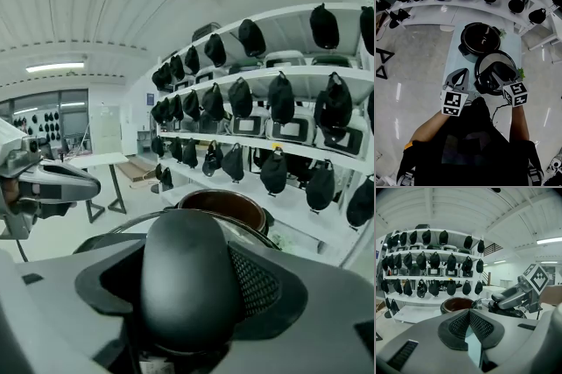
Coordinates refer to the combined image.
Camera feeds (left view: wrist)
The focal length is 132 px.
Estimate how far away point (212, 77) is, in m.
1.017
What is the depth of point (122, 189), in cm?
236.5
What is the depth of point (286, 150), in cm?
60.2
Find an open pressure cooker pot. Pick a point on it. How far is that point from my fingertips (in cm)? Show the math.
Where the fingertips would meet: pixel (178, 239), depth ~ 10.7 cm
Open pressure cooker pot: pixel (223, 204), depth ~ 42.0 cm
Ahead = object depth - fingertip depth = 42.0 - 10.7 = 31.3 cm
Right of the fingertips ~ 12.9 cm
Down from the fingertips ~ 3.7 cm
Distance = sqrt(ahead**2 + right**2 + down**2) = sqrt(31.3**2 + 12.9**2 + 3.7**2) = 34.1 cm
